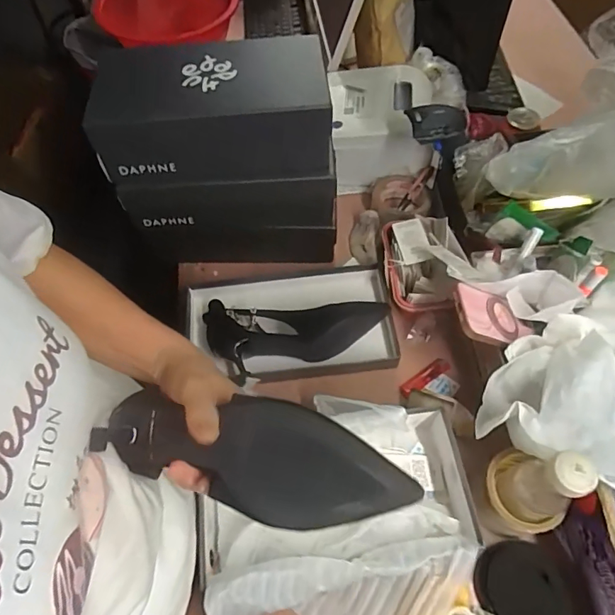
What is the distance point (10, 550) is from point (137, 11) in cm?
119.9

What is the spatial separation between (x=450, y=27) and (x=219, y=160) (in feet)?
2.12

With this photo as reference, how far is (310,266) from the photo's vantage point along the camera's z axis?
0.77 meters

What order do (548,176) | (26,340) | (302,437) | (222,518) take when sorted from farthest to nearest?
(548,176), (222,518), (302,437), (26,340)

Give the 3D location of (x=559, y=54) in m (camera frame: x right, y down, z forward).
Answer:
(0.515, -0.518, 0.969)

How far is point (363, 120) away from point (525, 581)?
2.207ft

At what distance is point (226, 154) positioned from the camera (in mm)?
609

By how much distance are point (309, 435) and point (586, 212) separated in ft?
1.89

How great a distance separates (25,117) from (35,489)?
4.828ft

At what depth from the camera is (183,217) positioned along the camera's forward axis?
0.69 meters

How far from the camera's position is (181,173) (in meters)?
0.62

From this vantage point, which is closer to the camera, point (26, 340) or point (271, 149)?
point (26, 340)

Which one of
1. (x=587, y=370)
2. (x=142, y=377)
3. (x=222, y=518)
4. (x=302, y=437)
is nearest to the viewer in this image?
(x=302, y=437)

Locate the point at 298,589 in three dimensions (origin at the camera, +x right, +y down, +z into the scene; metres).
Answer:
(-0.009, 0.278, 0.467)

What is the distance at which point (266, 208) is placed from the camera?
26.81 inches

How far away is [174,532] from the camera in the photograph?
42.4 centimetres

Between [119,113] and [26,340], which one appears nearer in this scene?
[26,340]

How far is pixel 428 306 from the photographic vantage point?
0.67 metres

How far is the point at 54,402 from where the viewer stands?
0.28 m

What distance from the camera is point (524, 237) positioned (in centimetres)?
65.6

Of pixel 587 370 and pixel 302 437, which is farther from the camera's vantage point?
pixel 587 370

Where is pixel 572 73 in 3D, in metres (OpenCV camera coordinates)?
(0.538, -0.475, 0.961)

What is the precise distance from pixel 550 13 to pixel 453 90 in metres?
0.33
